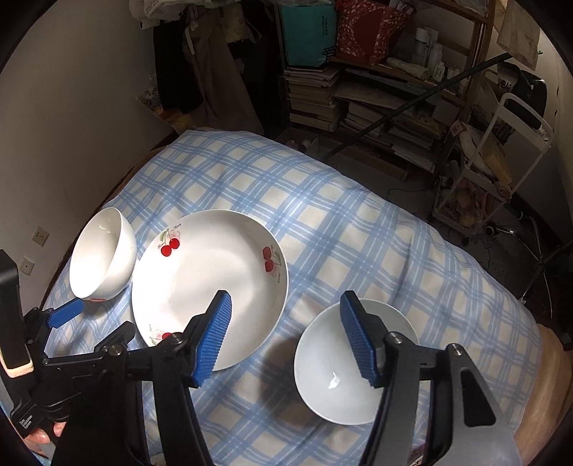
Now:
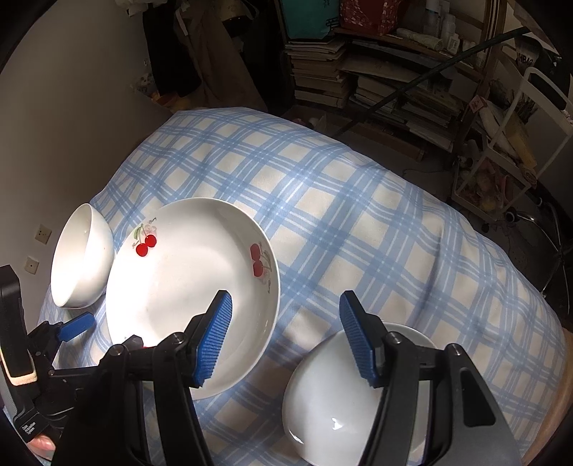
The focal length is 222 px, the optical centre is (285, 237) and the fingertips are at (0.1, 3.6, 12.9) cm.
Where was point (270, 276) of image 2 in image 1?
[280, 271]
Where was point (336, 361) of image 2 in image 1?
[329, 335]
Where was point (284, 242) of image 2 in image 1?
[288, 246]
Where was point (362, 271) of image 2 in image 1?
[348, 268]
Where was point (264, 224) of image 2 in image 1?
[273, 232]
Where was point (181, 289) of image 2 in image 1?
[200, 284]
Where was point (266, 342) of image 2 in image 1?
[276, 322]
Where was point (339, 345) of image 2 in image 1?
[331, 321]
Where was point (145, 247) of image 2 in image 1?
[169, 249]
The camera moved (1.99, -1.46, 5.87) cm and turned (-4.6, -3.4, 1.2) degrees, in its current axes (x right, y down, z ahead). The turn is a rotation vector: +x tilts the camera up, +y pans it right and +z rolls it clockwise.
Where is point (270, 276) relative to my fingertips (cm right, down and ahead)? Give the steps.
Match in image 1: (280, 271)
Lens distortion: small
With the camera's turn undone = (280, 271) rotated by (4.6, 3.4, -1.2) degrees = (294, 253)
Parallax in x = 294 − 270 = 24 px
Pixels from centre = 294 − 285 = 9 px
Depth = (focal length × move right − pixels from centre × move ahead) ÷ parallax = (222 × 1.99 − 9 × 5.87) ÷ 24 = (441.78 − 52.83) ÷ 24 = 388.95 ÷ 24 = 16.2 cm
Right of the camera = (x − centre x) × depth ÷ focal length = (270 − 285) × 16.2 ÷ 222 = -1.1 cm
Down from the camera = (y − centre y) × depth ÷ focal length = (276 − 237) × 16.2 ÷ 222 = 2.8 cm
From the fingertips = (right, down, depth) − fingertips = (-1.1, 2.8, 16.2) − (0.1, 3.6, 12.9) = (-1.2, -0.8, 3.3) cm
Between the fingers? no
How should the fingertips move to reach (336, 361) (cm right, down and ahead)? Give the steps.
Match in image 1: (329, 335)
Lens distortion: too large to triangulate
Depth by eye ≈ 12.5 cm
Right of the camera ≈ 3.3 cm
Down from the camera ≈ 8.1 cm
From the fingertips = (right, down, depth) − fingertips = (3.3, 8.1, 12.5) − (0.1, 3.6, 12.9) = (3.2, 4.5, -0.4) cm
Between the fingers? no
